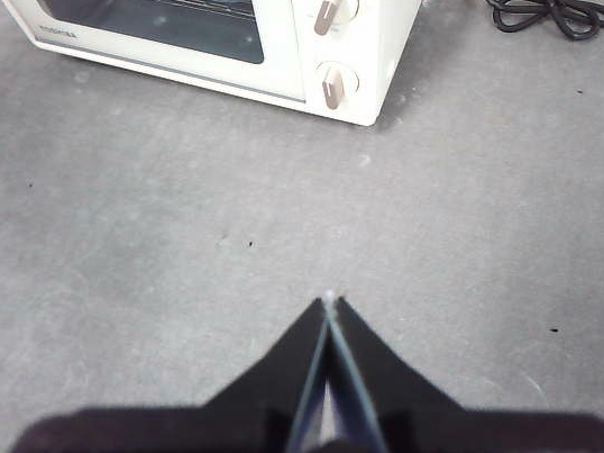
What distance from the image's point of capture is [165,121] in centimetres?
51.1

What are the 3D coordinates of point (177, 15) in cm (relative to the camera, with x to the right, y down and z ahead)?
(-11.1, -19.1, 46.0)

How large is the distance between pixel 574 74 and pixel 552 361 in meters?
0.29

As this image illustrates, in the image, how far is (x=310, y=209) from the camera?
0.45 metres

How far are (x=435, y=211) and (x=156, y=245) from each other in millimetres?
242

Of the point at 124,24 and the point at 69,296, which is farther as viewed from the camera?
the point at 124,24

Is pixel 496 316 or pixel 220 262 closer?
pixel 496 316

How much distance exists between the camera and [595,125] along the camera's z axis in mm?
461

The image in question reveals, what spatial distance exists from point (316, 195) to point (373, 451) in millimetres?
381

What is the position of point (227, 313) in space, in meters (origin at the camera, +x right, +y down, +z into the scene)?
(-0.059, 0.069, 0.410)

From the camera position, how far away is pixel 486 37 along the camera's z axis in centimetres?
52.8

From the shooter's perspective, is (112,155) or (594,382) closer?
(594,382)

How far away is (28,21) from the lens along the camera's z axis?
506 millimetres

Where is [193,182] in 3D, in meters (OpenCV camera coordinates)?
(-0.100, -0.041, 0.473)

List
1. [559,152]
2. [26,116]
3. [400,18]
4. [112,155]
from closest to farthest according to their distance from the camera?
[400,18] → [559,152] → [112,155] → [26,116]

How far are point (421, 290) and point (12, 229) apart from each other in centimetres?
35.9

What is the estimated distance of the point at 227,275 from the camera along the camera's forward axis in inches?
16.73

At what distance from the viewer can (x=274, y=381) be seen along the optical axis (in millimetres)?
87

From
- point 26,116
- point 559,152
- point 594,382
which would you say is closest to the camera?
point 594,382

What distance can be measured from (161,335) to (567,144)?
392 mm

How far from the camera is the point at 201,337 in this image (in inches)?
15.83

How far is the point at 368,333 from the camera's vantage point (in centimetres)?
10.7

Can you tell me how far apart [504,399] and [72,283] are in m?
0.35
